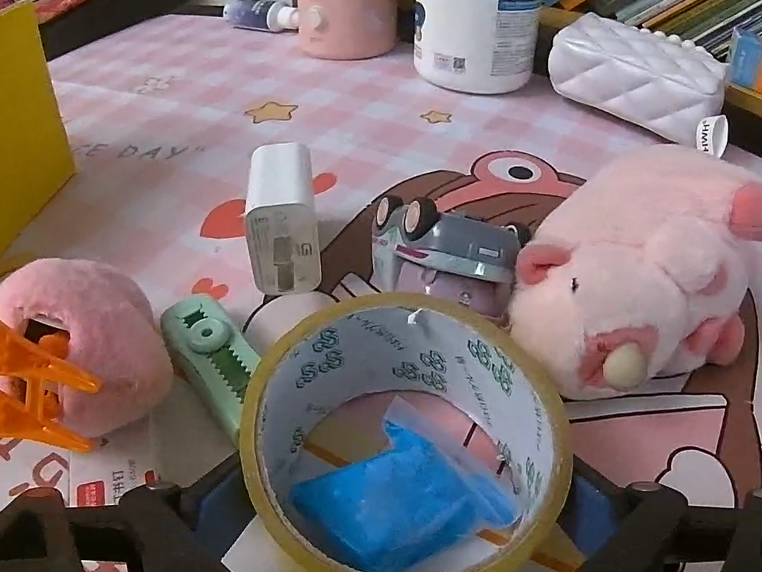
Which has fewer pixel columns between it and the image's right edge: the white charger located at (279, 202) or the pink plush pig located at (630, 288)?
Answer:
the pink plush pig
Poking the orange clip located at (34, 365) so it drifts toward the small toy car located at (426, 248): right or left side, as the camera sees it?
Answer:
left
If you stuck a marker halfway between the small toy car located at (426, 248) and the white charger located at (279, 202), which side of the marker would the small toy car located at (426, 248) be on, left or right?
Answer:
right
If this image were projected onto a see-through screen, is the pink plush pig located at (630, 288) on the left or right for viewers on the projector's side?
Answer:
right
If a tool sweeps the yellow tape roll located at (377, 341) rightward in the camera image, does the yellow tape roll located at (377, 341) get closer to the orange clip located at (34, 365)?
Answer:
no
Using top-left origin pixel coordinates, which of the white charger located at (279, 202) or the pink plush pig located at (630, 288) has the maximum vertical coordinate?
Answer:
the pink plush pig
